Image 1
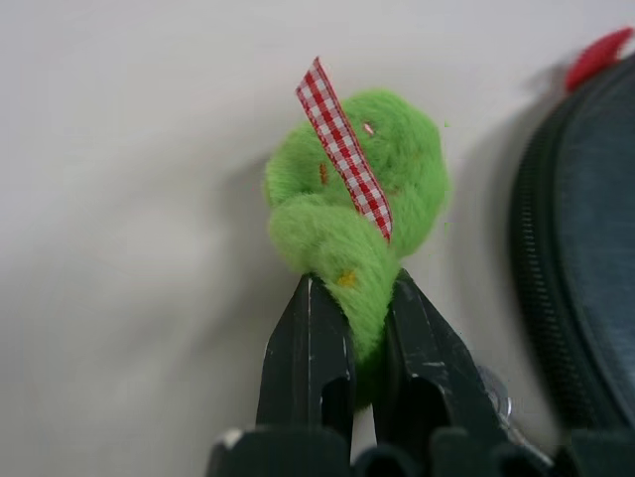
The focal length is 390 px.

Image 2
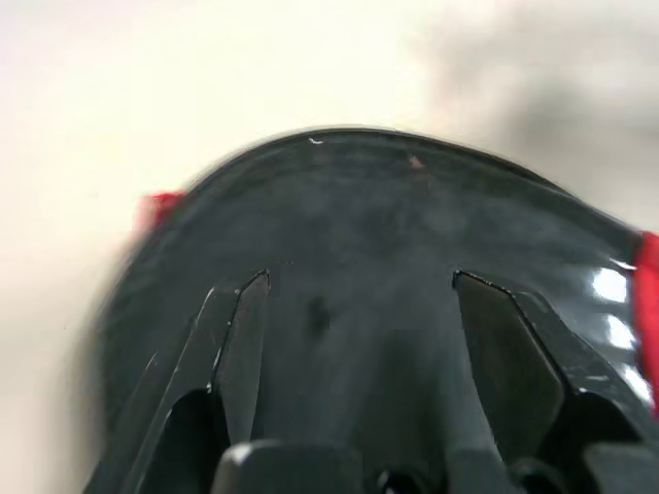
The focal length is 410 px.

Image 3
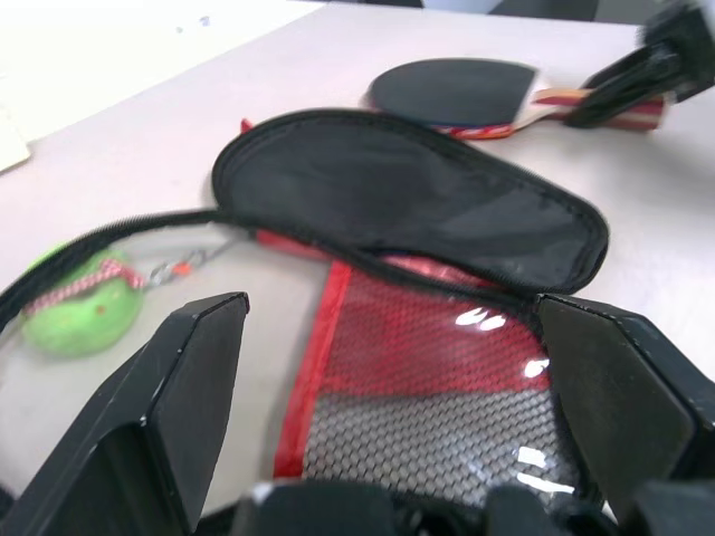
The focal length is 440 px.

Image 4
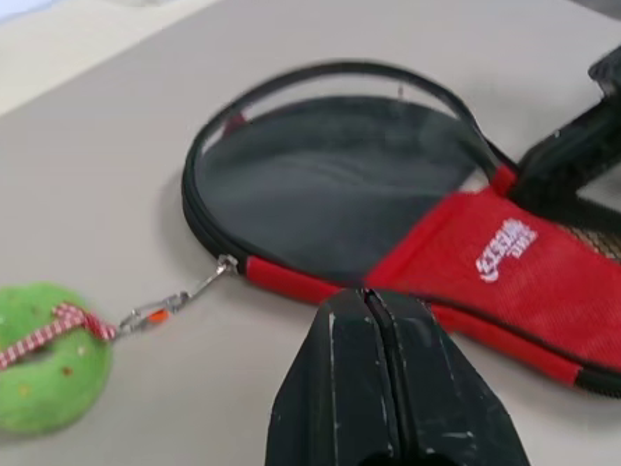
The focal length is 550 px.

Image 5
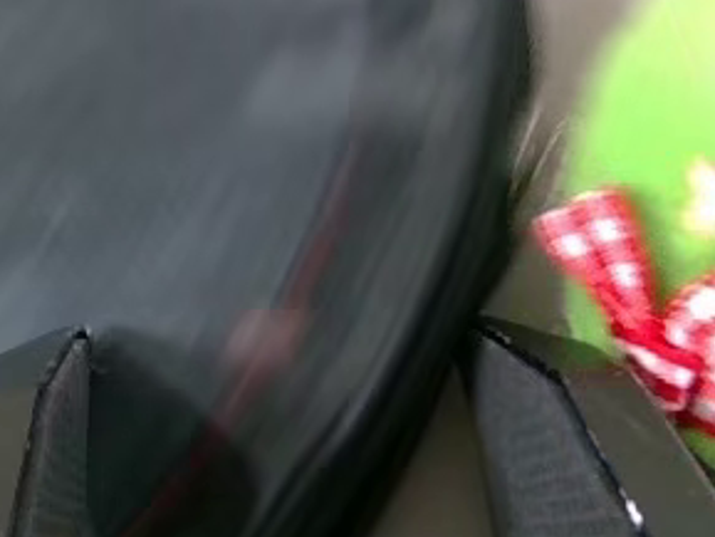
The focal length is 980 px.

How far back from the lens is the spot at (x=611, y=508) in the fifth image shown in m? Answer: 0.070 metres.
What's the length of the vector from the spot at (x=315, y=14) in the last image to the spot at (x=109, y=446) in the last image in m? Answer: 0.052 metres.
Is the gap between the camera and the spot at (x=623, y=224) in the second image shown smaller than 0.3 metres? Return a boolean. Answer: True
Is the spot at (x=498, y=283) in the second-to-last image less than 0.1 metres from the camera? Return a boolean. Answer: False
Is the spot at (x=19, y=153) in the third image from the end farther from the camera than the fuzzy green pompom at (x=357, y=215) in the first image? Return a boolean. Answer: True
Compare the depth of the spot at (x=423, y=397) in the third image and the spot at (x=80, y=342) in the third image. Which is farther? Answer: The spot at (x=80, y=342) in the third image.
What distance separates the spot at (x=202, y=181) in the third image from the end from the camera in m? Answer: 0.338 metres.
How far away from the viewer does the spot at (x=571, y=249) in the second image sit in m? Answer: 0.154 metres.
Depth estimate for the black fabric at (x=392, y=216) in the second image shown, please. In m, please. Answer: 0.164 metres.
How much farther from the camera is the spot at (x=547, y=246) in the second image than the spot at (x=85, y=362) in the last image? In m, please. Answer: 0.065 metres.
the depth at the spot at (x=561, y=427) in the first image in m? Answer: 0.099 metres.
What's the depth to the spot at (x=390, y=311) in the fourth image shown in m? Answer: 0.080 metres.
